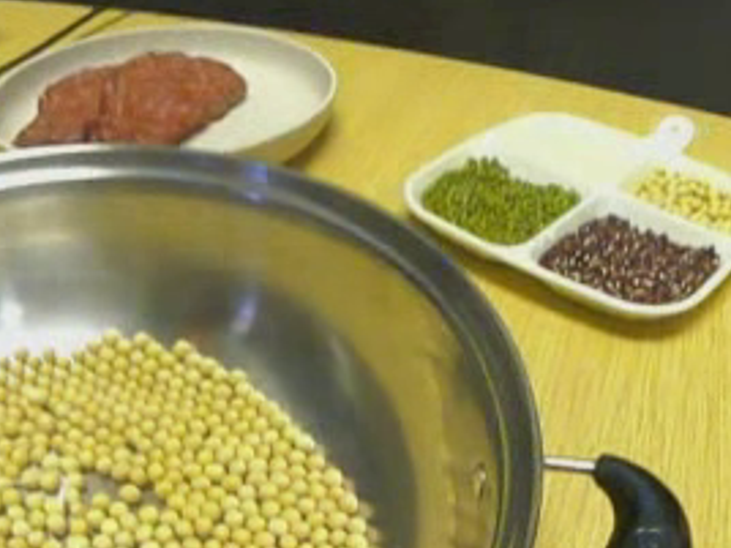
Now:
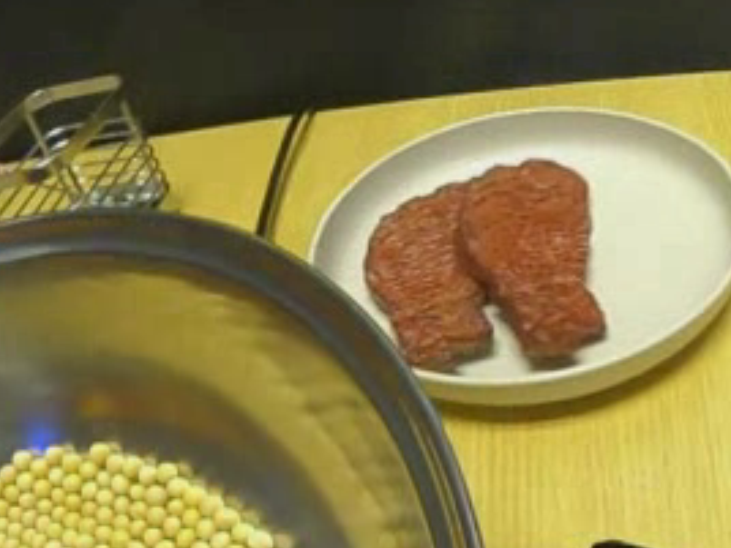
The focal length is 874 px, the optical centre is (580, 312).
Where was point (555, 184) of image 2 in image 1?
[212, 75]
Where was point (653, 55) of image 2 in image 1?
[397, 33]
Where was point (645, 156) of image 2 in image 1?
[299, 86]
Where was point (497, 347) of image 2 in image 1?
hidden
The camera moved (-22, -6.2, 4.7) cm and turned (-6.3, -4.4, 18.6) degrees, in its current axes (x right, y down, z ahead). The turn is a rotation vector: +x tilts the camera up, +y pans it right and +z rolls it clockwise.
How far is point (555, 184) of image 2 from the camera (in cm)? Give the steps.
Same point in image 1: (212, 75)
Lens distortion: too large to triangulate
Estimated depth: about 43.0 cm
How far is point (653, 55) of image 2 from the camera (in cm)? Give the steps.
Same point in image 1: (397, 33)
Lens distortion: too large to triangulate
Estimated depth: about 55.9 cm
